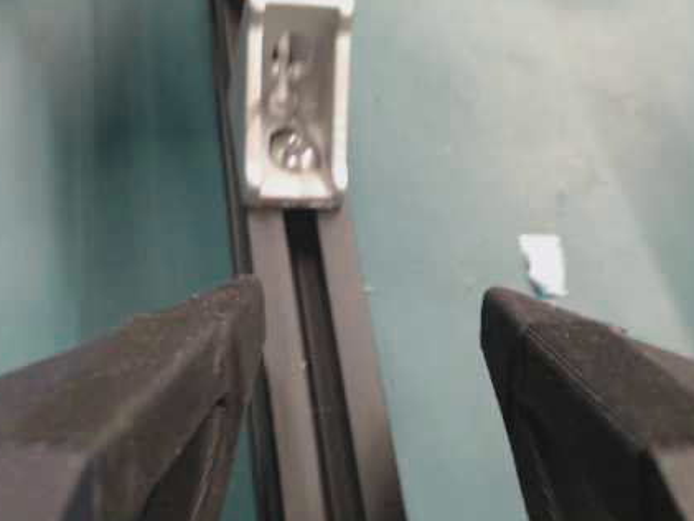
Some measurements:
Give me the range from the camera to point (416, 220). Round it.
0.25 m.
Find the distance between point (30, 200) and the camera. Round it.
0.22 m from the camera.
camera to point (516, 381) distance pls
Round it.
0.15 m from the camera.
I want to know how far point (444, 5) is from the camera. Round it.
Close to 0.30 m.
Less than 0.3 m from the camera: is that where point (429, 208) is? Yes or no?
yes
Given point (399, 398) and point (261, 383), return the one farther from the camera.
Point (399, 398), by depth.
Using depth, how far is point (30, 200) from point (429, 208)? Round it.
Just about 0.09 m.
